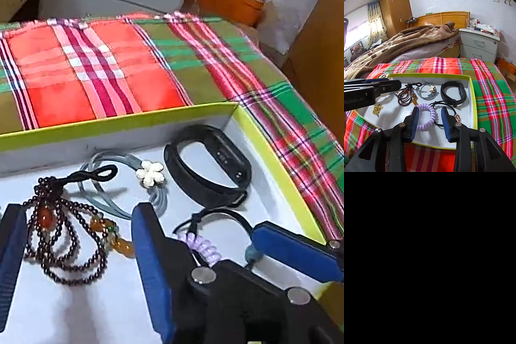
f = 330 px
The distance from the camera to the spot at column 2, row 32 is 9.2in.
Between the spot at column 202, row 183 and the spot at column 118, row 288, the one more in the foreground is the spot at column 118, row 288.
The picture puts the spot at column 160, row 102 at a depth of 10.2in.
